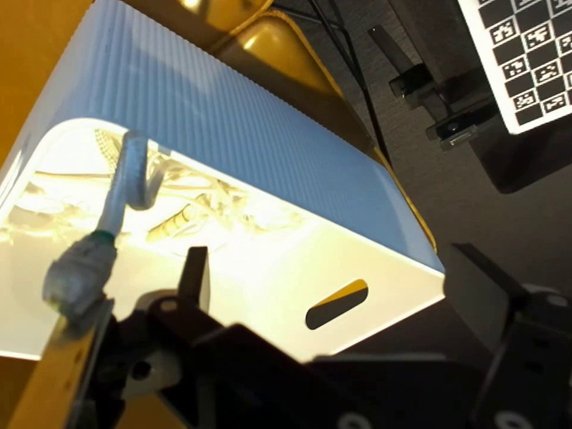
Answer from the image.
The surface at column 97, row 158 is at a depth of 42.3 centimetres.
Out of the surface at column 438, row 190 and the surface at column 410, row 398, closest to the camera is the surface at column 410, row 398.
Between the surface at column 475, row 399 and the surface at column 245, row 217, the one lying at greater depth is the surface at column 245, row 217.
Relative to the camera, the surface at column 8, row 16 sits at a depth of 33.2 centimetres.
Going straight from the surface at column 128, row 84 to the surface at column 410, row 398 covers 21.9 centimetres.
